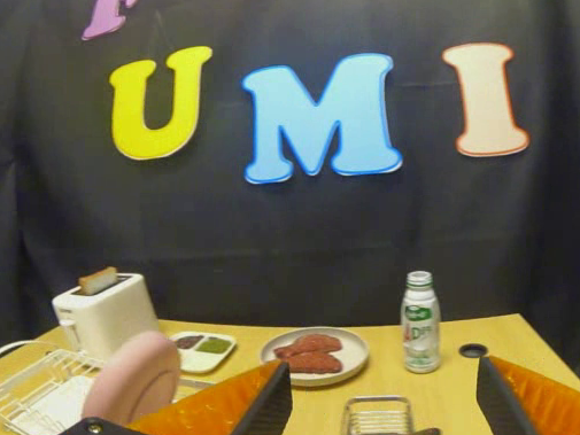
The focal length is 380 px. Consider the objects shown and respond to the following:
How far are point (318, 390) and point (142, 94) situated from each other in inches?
34.04

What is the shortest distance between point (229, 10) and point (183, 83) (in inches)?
9.71

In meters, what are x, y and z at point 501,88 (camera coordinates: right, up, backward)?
(0.460, 0.344, -0.708)

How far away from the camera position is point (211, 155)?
85.4 centimetres

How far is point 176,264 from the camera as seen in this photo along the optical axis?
88.8cm

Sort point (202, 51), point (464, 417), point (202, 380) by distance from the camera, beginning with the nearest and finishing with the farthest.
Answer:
point (464, 417) → point (202, 380) → point (202, 51)

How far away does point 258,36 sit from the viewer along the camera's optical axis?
2.692ft

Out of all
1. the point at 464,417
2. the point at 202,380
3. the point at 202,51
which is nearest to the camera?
the point at 464,417

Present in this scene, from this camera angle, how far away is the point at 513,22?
2.241 feet

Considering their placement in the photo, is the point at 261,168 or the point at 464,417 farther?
the point at 261,168

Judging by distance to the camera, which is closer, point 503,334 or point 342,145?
point 503,334

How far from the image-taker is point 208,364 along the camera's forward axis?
2.054 feet

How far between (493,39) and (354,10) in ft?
1.131

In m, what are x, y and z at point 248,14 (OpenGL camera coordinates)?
(-0.141, 0.578, -0.824)

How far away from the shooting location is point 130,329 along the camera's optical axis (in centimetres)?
70.6

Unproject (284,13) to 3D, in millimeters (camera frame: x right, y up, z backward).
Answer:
(-49, 570, -805)

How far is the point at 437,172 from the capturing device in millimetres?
757

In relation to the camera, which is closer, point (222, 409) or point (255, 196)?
point (222, 409)

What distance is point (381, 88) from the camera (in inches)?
30.31

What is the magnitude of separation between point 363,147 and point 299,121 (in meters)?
0.159

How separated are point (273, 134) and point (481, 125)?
0.464m

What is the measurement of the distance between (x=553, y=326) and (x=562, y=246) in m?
0.240

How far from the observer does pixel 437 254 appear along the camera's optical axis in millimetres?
770
